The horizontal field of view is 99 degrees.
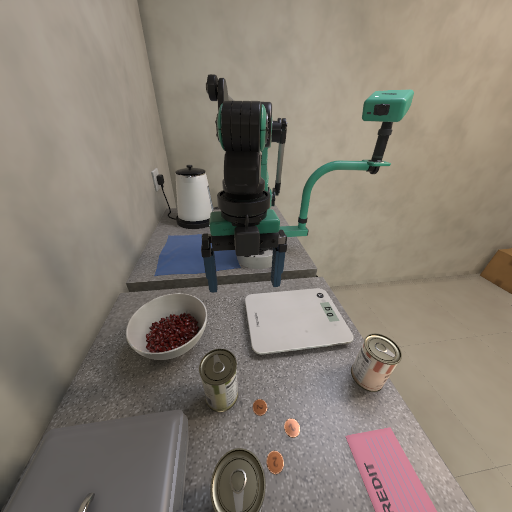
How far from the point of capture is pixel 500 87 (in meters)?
1.262

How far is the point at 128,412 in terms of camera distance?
35.0 cm

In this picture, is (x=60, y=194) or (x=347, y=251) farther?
(x=347, y=251)

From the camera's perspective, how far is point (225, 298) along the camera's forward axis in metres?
0.573

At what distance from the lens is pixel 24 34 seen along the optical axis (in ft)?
1.119

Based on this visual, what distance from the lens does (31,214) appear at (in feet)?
1.091

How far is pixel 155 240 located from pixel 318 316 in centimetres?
65.5

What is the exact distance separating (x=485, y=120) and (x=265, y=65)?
1426 mm

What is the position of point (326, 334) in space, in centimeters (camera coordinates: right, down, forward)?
(15.1, 16.8, 46.2)

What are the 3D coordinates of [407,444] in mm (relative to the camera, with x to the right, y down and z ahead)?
(226, 282, 322)

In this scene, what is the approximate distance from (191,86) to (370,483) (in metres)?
1.441

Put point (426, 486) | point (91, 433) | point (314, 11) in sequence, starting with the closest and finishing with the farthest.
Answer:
1. point (91, 433)
2. point (426, 486)
3. point (314, 11)

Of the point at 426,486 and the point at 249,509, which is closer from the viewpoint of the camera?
the point at 249,509

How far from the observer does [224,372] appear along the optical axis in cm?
32.2

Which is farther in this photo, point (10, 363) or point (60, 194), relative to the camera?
point (60, 194)

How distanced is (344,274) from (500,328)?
1134mm

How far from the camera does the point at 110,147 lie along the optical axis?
23.12 inches

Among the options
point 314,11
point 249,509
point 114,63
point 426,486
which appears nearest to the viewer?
point 249,509

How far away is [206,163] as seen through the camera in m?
1.247

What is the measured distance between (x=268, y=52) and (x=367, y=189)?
3.238 ft

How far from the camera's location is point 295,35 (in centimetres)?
100.9

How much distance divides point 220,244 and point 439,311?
7.078 ft

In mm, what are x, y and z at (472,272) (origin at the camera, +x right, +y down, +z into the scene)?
(2145, 164, 2137)
